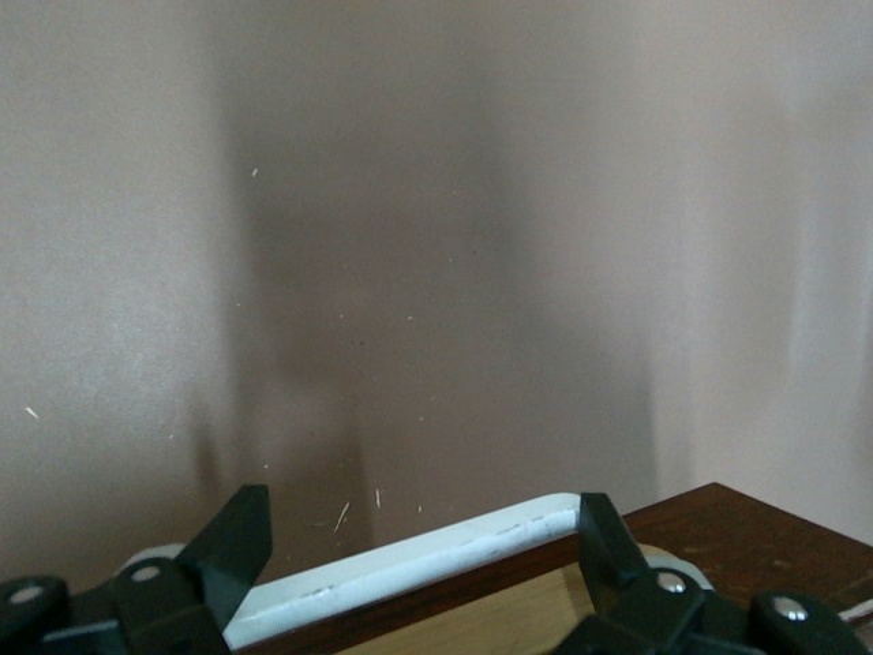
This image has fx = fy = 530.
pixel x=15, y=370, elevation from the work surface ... 0 inches
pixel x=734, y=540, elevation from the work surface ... 6 inches
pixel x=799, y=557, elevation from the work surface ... 6 inches
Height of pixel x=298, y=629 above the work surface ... 6 inches
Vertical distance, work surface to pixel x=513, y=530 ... 6 inches
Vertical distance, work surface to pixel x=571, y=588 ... 6 inches
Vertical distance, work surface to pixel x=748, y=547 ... 6 inches
